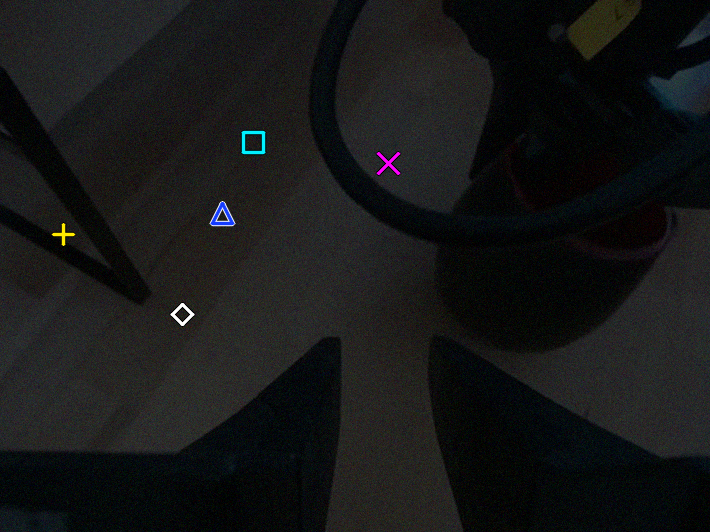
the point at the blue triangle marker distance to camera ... 12.9 inches.
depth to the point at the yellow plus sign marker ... 12.0 inches.
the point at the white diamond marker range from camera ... 11.6 inches.
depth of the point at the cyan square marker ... 14.1 inches.
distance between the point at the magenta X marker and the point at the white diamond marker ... 7.3 inches.
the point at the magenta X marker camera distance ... 14.4 inches.
